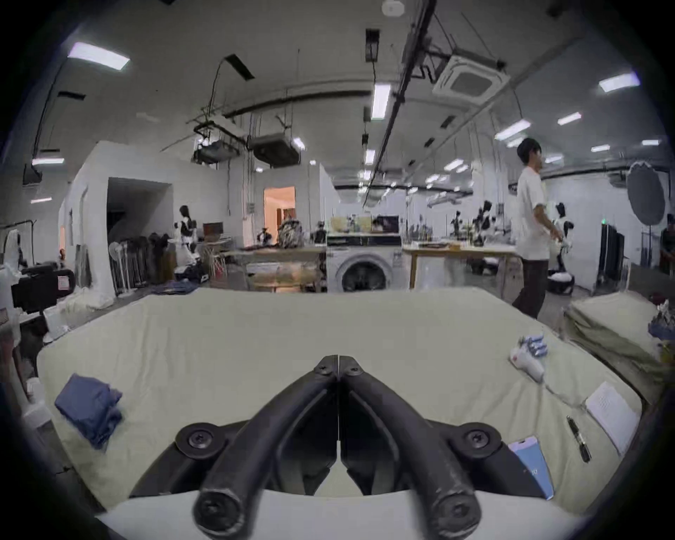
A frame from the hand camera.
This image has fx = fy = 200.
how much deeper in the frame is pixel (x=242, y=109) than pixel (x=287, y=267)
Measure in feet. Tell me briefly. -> Relative to the camera, pixel (x=242, y=109) is deeper than pixel (x=287, y=267) by 2.6 feet.
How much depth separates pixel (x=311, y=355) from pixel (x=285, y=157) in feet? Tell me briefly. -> Compared with pixel (x=311, y=355), pixel (x=285, y=157) is farther from the lens by 16.1 feet.
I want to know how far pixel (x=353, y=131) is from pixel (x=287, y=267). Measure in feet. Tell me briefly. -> A string stretched from pixel (x=353, y=131) to pixel (x=287, y=267) would measure 26.0 feet.
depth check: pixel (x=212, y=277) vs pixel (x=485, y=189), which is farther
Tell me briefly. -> Looking at pixel (x=212, y=277) and pixel (x=485, y=189), the one further back is pixel (x=485, y=189).
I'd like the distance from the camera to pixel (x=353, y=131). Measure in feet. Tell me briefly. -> The camera sees pixel (x=353, y=131) at a depth of 24.0 feet.
